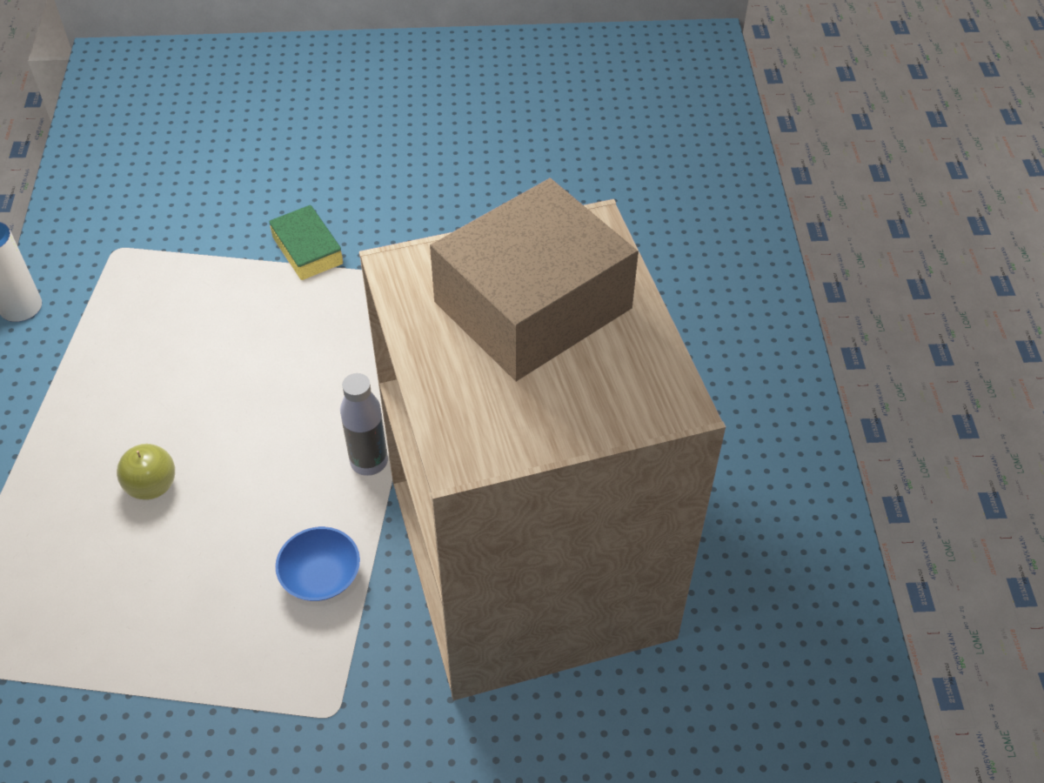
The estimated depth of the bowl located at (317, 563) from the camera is 1.3 metres.
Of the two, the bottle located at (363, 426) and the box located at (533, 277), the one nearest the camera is the box.
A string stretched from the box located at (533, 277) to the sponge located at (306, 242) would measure 0.7 metres.
